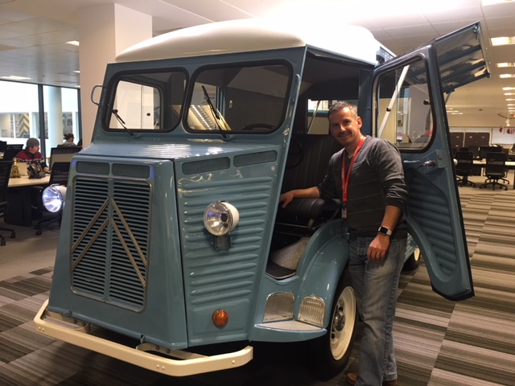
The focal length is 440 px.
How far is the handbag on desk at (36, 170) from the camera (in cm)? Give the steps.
Edge pixels: (27, 167), (46, 168)
True size ≈ 32.0 cm
Size in the image = √((46 - 27)² + (168 - 167)²) = 19 px
Depth = focal length · true size / size in the image = 440 · 32.0 / 19 = 741.1 cm
